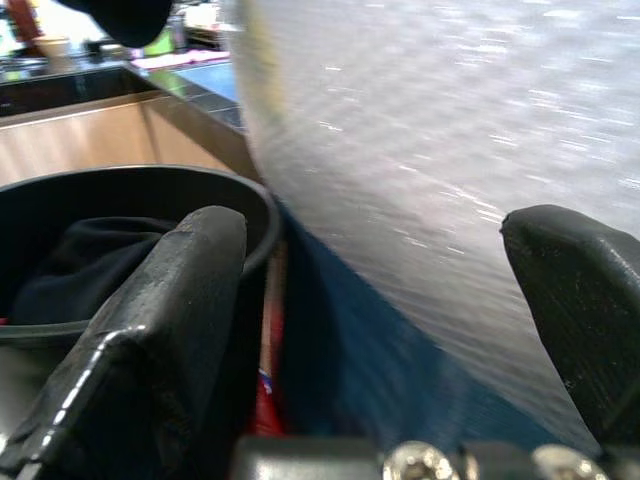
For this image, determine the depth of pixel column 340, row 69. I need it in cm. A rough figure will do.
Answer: 18 centimetres
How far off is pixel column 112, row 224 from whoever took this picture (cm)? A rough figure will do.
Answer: 45 centimetres
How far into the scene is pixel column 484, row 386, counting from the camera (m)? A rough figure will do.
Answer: 0.18 metres
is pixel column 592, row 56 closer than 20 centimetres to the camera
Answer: yep
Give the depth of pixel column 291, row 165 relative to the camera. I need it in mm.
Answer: 256 millimetres
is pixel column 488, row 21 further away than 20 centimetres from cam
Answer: nope
